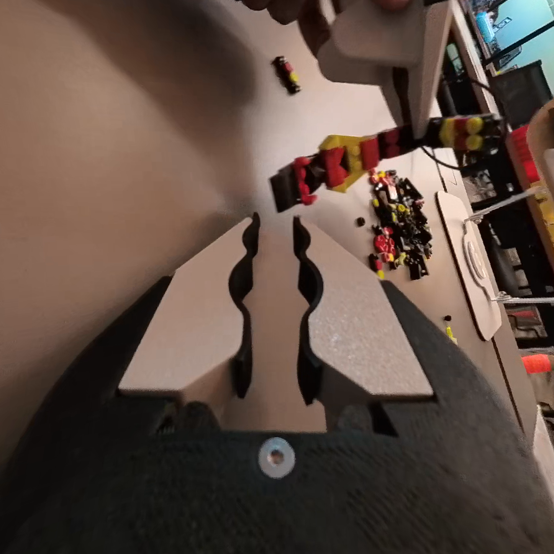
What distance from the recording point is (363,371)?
0.07 meters

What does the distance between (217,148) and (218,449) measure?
0.15 metres

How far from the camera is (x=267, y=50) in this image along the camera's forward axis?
214 mm

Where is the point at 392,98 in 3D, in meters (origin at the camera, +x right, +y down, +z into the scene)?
(0.073, -0.114, 0.184)

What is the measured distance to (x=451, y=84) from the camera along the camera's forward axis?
5.237ft

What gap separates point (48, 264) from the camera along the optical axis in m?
0.10

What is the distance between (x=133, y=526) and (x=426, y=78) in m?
0.20

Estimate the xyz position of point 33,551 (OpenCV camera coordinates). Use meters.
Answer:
(-0.032, 0.036, 0.045)

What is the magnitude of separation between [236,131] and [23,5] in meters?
0.10

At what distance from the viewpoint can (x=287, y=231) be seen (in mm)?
188

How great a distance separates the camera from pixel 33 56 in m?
0.10

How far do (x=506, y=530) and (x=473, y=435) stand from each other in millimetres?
15

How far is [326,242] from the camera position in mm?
111

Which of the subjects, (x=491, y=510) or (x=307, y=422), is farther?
(x=307, y=422)

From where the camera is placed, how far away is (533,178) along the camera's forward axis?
55.36 inches

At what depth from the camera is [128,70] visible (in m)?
0.13

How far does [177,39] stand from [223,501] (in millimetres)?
199

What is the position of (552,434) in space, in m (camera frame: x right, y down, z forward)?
(3.280, 1.833, 3.897)

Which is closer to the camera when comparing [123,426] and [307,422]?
[123,426]

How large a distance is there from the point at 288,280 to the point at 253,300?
31 millimetres
